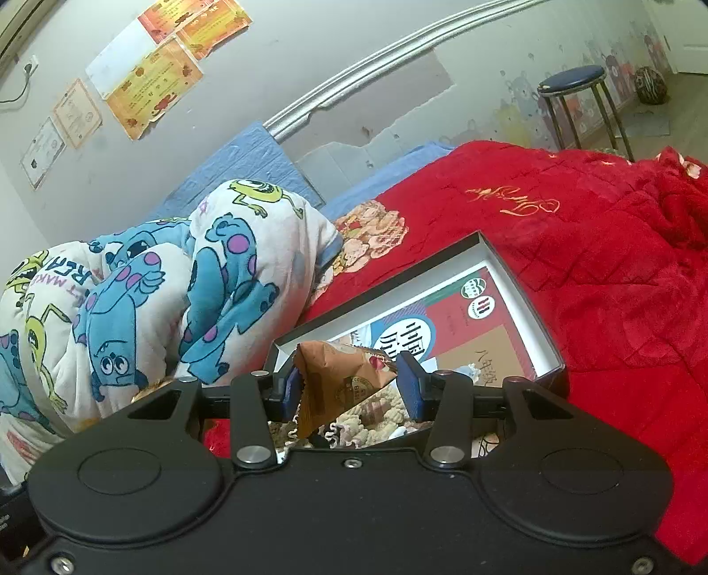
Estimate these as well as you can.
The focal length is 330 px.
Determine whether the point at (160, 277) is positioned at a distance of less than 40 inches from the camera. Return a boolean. True
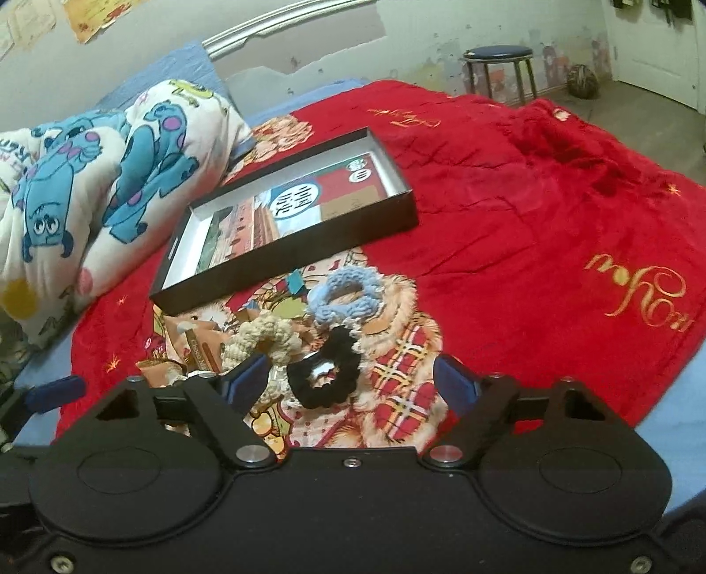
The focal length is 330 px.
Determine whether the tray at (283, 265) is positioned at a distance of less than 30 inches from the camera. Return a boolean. True
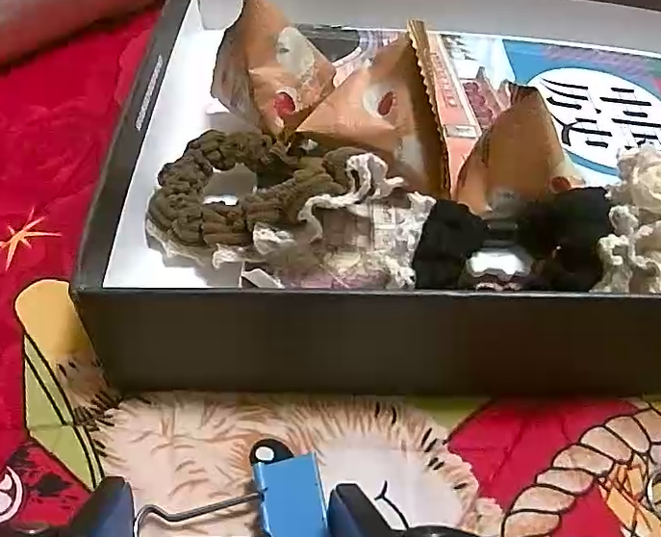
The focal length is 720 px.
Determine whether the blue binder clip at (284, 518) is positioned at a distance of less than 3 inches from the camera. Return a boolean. False
